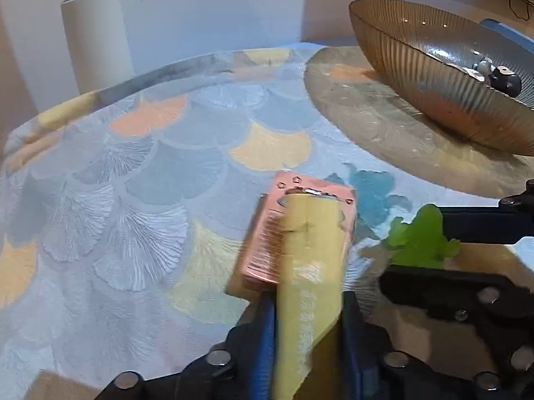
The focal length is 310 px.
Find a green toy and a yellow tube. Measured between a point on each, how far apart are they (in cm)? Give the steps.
Green toy: pixel (421, 243), depth ~ 13.6 cm
Yellow tube: pixel (310, 270), depth ~ 10.8 cm
Offset across the image ~ 5.3 cm
Depth offset = 13.6 - 10.8 = 2.8 cm
Straight-line distance = sqrt(offset across the image**2 + depth offset**2) = sqrt(5.3**2 + 2.8**2) = 6.0 cm
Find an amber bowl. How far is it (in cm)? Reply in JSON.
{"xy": [512, 127], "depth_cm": 15.4}
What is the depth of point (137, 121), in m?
0.175
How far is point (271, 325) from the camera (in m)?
0.101
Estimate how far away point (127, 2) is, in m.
0.194
